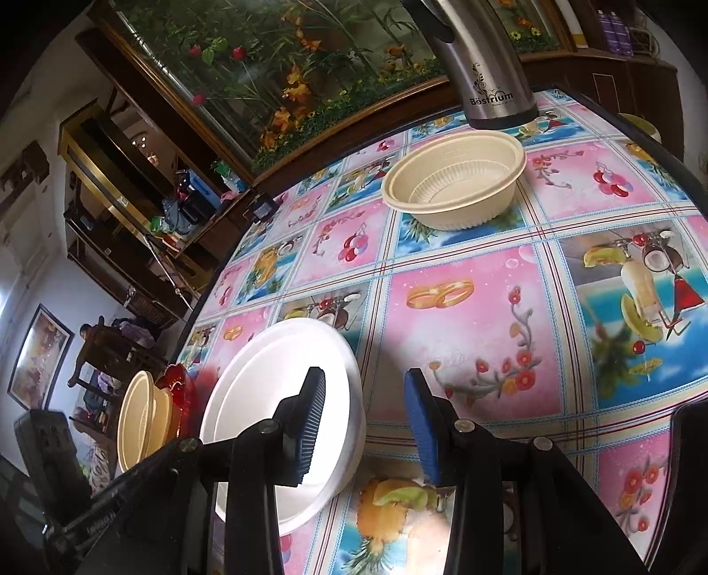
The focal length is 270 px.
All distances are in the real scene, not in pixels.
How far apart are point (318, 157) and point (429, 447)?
1.38 metres

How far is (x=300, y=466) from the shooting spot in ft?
0.23

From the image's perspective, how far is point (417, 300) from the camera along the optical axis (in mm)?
212

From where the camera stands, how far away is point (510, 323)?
0.513 ft

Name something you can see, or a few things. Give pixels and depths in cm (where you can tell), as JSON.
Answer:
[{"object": "white plate", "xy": [275, 389], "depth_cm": 19.8}, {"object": "cream bowl", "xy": [456, 186], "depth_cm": 27.3}, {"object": "steel thermos", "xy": [491, 75]}, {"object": "red plate", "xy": [177, 385], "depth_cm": 29.8}]

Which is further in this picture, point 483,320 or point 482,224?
point 482,224

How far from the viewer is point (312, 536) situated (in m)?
0.13

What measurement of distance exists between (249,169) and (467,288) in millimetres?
1581

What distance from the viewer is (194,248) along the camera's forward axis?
1936mm

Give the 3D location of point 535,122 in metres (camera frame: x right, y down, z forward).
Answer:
(0.253, -0.266, 0.269)

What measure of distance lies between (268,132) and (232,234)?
669 millimetres

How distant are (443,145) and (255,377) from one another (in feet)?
0.99

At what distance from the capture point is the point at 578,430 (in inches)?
3.80

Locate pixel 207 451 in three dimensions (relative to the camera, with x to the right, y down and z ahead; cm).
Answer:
(-4.9, 4.7, 6.7)

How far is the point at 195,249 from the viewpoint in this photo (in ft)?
6.39

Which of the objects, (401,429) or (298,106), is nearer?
(401,429)

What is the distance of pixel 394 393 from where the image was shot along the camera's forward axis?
0.17 metres
